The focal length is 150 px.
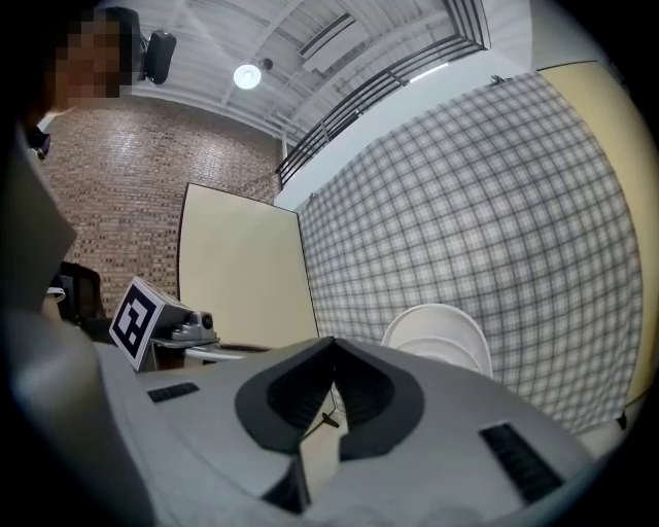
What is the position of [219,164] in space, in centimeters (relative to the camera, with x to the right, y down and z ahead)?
(-180.0, -159.7, 197.9)

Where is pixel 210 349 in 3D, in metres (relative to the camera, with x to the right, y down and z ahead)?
(-0.098, 0.073, 0.099)

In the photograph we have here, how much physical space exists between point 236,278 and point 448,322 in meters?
0.996

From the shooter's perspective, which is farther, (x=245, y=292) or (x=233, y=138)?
(x=233, y=138)

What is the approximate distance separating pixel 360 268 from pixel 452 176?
59.4cm

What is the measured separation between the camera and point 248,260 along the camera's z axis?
35.65 inches

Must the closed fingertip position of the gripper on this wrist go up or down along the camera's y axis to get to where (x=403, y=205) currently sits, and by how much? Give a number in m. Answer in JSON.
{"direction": "up", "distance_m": 0.298}

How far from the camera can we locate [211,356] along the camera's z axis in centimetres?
9.3

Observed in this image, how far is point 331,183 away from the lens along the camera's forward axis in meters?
0.951

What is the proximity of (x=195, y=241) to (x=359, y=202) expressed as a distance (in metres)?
0.926

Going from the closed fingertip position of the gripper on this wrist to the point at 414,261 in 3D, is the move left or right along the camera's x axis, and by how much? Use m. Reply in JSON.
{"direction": "right", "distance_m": 0.357}

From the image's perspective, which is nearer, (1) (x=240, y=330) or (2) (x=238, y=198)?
(1) (x=240, y=330)

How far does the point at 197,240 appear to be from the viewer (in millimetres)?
697

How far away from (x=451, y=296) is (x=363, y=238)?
1.583 ft

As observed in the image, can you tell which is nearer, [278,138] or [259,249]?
[259,249]

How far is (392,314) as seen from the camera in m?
0.676

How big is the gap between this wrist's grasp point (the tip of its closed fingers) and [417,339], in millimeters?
418

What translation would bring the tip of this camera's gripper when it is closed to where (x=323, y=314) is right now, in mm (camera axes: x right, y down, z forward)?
(-36, 331, 982)

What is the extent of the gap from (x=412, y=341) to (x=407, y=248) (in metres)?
0.377

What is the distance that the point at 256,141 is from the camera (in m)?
2.562

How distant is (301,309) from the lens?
111.0cm

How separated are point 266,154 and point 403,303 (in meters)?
3.553

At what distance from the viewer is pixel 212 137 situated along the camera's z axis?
189.1cm

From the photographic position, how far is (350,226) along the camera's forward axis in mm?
851

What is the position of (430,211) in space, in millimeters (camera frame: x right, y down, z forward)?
(402, -199, 538)

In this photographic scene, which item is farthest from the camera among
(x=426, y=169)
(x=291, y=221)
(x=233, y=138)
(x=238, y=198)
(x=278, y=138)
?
(x=278, y=138)

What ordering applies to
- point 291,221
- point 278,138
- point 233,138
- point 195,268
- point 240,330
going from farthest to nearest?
point 278,138 → point 233,138 → point 291,221 → point 240,330 → point 195,268
